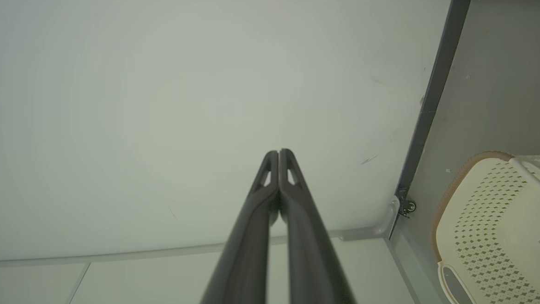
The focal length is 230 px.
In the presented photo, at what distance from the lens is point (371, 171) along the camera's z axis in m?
0.728

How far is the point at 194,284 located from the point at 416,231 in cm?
77.8

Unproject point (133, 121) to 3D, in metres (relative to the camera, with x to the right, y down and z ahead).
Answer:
(-0.340, -0.076, 0.560)

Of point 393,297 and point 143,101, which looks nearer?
point 143,101

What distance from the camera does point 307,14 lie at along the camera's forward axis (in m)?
0.451

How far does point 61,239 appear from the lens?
820mm

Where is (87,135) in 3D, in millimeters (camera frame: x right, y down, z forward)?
(-469, -42, 572)

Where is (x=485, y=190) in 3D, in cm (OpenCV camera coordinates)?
(39.3, 7.1, 40.8)

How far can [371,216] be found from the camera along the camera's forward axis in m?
0.867

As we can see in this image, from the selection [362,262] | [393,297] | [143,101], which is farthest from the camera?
[362,262]

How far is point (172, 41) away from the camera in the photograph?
1.506 feet

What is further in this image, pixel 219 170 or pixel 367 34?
pixel 219 170

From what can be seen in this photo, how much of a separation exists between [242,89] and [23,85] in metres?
0.494

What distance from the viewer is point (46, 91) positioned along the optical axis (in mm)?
493

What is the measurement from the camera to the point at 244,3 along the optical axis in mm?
429

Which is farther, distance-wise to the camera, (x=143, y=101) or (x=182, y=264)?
(x=182, y=264)

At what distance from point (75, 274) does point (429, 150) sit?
4.207 ft

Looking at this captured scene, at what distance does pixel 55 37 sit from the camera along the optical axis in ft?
1.403

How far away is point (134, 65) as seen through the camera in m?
0.478

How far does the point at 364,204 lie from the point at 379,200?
0.053 m

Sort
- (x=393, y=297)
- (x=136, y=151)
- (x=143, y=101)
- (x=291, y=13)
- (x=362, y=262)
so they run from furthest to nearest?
1. (x=362, y=262)
2. (x=393, y=297)
3. (x=136, y=151)
4. (x=143, y=101)
5. (x=291, y=13)

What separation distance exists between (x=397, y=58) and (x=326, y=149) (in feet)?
0.936

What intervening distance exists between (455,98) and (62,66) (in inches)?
35.28
